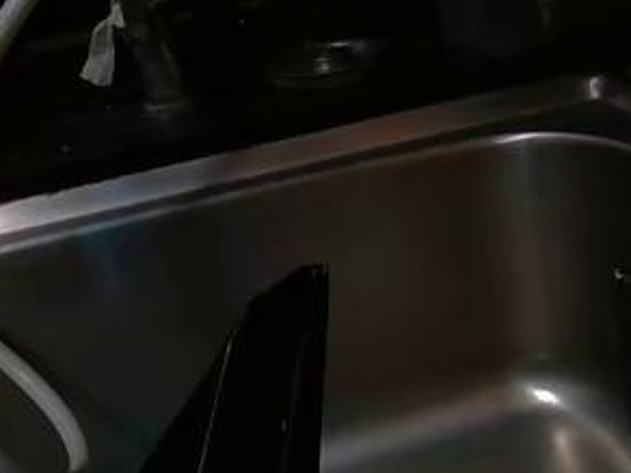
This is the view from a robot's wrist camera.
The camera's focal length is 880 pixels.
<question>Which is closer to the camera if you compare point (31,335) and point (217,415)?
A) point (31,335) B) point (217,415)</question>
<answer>B</answer>
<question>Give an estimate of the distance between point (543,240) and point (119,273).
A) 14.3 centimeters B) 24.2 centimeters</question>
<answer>B</answer>
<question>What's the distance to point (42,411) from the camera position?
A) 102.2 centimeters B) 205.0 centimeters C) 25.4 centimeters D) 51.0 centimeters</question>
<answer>D</answer>
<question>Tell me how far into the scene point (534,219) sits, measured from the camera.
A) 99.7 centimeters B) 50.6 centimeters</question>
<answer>B</answer>
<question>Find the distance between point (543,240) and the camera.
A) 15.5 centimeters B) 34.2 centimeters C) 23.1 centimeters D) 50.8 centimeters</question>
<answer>D</answer>
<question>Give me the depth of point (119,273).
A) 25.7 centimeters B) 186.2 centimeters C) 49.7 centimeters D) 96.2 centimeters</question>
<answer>C</answer>
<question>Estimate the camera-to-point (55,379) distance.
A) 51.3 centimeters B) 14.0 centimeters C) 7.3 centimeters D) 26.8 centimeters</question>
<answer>A</answer>
